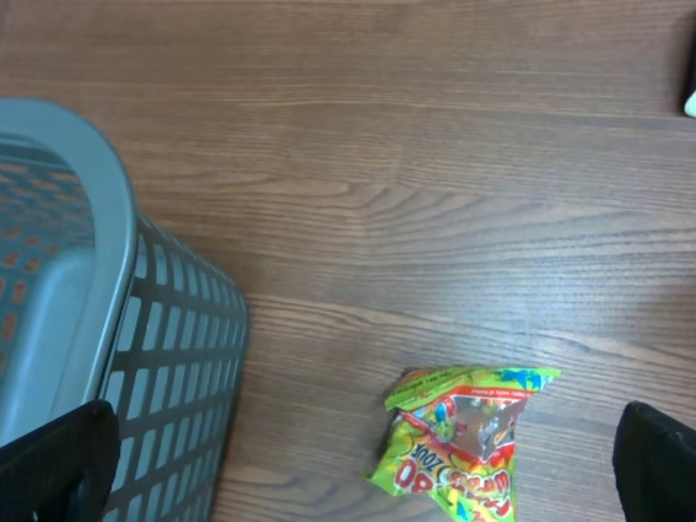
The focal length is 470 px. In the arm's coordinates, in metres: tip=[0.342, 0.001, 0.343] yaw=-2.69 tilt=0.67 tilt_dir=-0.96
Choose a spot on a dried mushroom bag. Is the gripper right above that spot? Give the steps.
Dried mushroom bag: pixel (450, 454)
Going straight down, the gripper lands at: (404, 376)
Offset right in the image: about 0.037 m
Offset up in the image: about -0.060 m
Image right, in the arm's axes = (cos(yaw), sin(yaw)) = (cos(-2.69), sin(-2.69)) = (-0.900, -0.436)
Image up, in the arm's axes = (-sin(yaw), cos(yaw)) = (0.436, -0.900)
Move = offset right * image right + offset up * image up = 0.037 * (-0.900, -0.436) + (-0.060) * (0.436, -0.900) = (-0.059, 0.038) m
Goal = tip + move = (0.342, 0.001) + (-0.059, 0.038) = (0.283, 0.039) m
Length of the move = sqrt((-0.059)^2 + 0.038^2) = 0.070 m
Lined up (within 0.02 m)? 0.070 >= 0.02, so no
